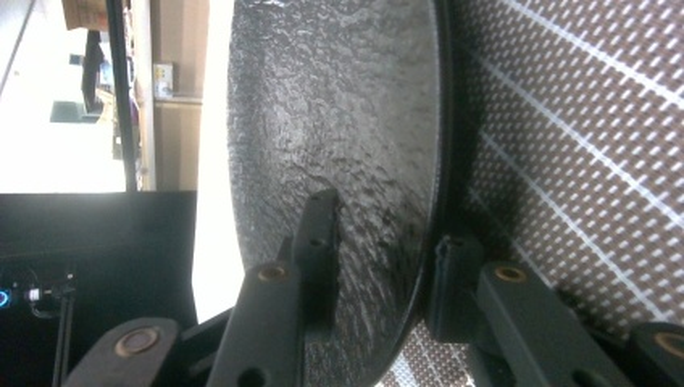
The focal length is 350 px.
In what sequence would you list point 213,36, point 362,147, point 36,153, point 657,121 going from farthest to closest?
point 36,153 → point 213,36 → point 362,147 → point 657,121

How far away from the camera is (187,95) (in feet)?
5.294

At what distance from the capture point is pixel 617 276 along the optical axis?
6.3cm

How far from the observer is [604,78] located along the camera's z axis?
0.063 metres

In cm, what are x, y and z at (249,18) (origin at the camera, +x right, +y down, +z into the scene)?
(-5.2, -9.9, 19.8)

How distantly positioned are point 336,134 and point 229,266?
11.96 inches

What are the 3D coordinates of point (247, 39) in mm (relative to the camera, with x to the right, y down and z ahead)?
(-55, -90, 203)

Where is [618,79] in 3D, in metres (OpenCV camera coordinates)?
(0.048, -0.020, 0.061)

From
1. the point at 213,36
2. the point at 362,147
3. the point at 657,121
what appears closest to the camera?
the point at 657,121

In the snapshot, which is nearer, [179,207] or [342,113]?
[342,113]

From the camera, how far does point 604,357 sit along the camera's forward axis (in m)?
0.045

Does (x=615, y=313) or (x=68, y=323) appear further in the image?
(x=68, y=323)

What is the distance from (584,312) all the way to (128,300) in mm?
1834

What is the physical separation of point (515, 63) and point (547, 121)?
16mm

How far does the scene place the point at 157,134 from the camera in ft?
5.404

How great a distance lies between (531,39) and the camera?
0.244ft

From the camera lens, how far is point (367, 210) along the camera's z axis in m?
0.096

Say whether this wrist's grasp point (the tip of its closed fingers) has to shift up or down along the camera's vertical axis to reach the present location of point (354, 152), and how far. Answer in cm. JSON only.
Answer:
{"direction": "up", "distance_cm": 1.9}

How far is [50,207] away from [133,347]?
1.838m

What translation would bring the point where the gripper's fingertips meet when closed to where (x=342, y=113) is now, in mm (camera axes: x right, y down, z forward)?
(-8, -33, 3)

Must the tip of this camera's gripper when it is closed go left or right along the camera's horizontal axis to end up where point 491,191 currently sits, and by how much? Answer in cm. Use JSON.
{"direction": "right", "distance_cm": 2.8}

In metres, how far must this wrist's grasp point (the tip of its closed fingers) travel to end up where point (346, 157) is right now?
0.020

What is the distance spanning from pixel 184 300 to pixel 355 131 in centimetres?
168.4

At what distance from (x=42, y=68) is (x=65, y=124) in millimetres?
652

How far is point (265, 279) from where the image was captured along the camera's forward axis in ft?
0.212

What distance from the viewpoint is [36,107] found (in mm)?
2849

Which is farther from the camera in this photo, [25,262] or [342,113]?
[25,262]
